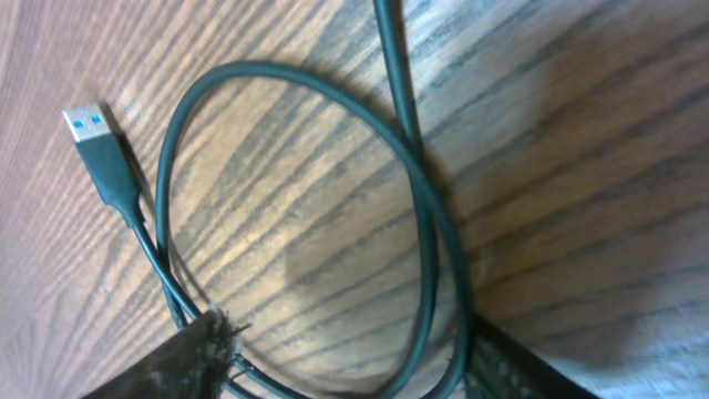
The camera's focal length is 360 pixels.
> I need to point straight at the blue-tipped USB plug at (95, 126). How much left/right, how much up/down? (Unit: inches) Round it.
Left: 4 inches and up: 2 inches
> Along the approach direction, how far must the gripper still advance to reach the blue-tipped USB plug at (95, 126)? (Unit: inches) Round it.
Approximately 3 inches
